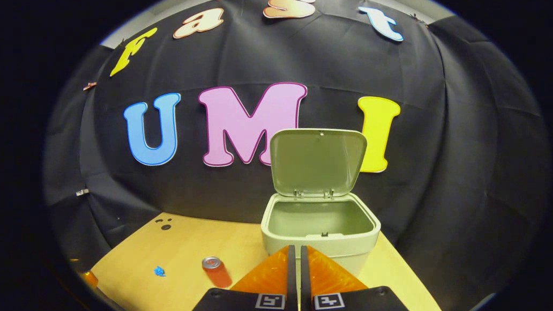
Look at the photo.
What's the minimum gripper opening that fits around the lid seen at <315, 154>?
7.4 in
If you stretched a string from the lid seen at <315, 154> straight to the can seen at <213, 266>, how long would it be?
15.0 in
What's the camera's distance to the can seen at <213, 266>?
12.9 in
